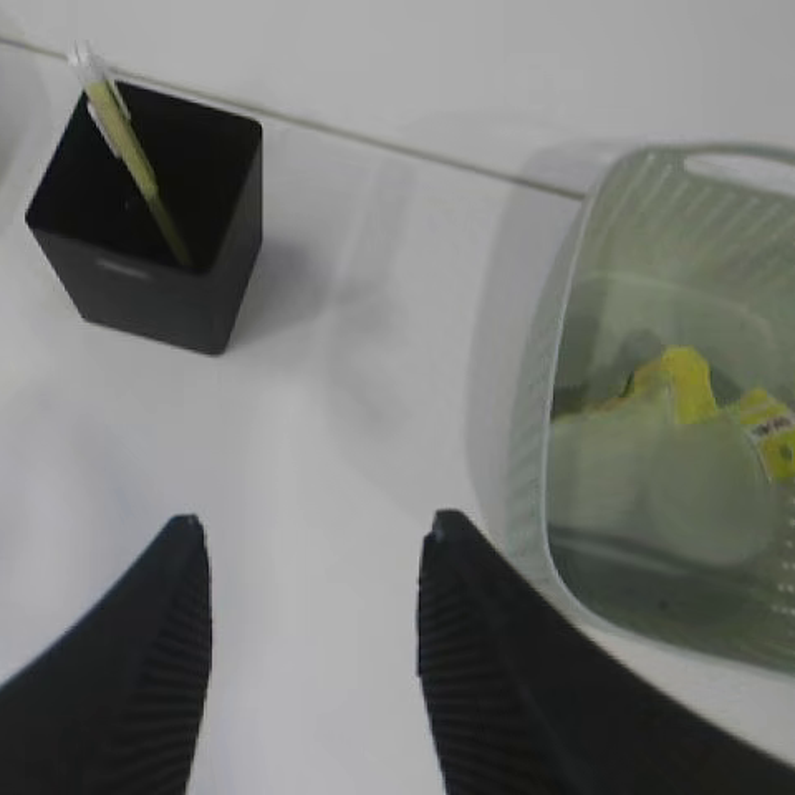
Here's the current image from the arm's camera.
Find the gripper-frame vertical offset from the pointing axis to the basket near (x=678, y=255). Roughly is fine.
4 cm down
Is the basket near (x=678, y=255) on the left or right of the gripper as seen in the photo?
Right
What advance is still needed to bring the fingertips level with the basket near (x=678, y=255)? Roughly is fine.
Roughly 29 cm
